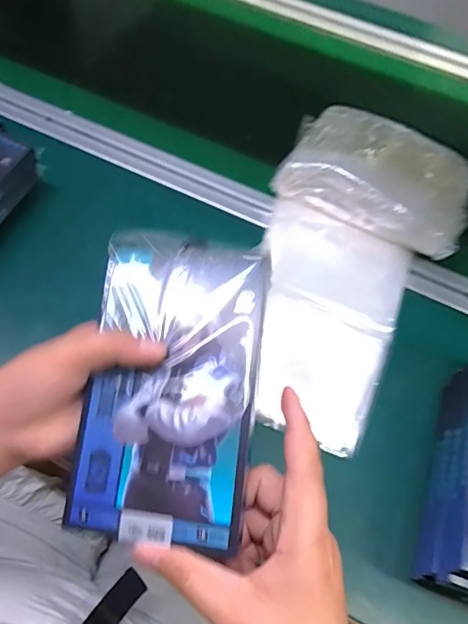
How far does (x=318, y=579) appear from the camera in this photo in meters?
0.192

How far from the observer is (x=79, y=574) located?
390 millimetres

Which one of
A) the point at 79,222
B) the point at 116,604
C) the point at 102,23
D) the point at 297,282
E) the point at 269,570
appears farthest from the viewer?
the point at 102,23

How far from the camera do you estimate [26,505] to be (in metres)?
0.393

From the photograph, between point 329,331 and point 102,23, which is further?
point 102,23

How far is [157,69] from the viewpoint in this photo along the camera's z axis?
3.392 feet

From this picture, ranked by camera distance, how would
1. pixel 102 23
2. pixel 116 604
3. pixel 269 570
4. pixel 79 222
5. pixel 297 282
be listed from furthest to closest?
pixel 102 23, pixel 79 222, pixel 297 282, pixel 116 604, pixel 269 570

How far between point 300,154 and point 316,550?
37.2cm

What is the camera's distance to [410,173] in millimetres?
479

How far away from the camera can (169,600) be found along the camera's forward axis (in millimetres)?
399

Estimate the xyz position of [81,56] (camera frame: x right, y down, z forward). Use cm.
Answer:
(-29.5, -46.9, 90.6)

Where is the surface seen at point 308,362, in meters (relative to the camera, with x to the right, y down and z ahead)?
(0.060, 0.046, 0.388)

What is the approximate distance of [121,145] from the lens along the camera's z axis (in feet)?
1.795

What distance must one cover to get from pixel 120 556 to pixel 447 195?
48.4 cm

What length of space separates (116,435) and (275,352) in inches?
7.24

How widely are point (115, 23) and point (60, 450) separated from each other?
90.4cm

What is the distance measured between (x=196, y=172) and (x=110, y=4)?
50.6 cm

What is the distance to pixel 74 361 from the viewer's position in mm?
232

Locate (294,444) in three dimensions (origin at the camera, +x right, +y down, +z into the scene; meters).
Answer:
(0.030, 0.067, 0.222)

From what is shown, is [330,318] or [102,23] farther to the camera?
[102,23]

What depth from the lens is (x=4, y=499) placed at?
0.387m

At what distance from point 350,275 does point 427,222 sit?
8.0 centimetres
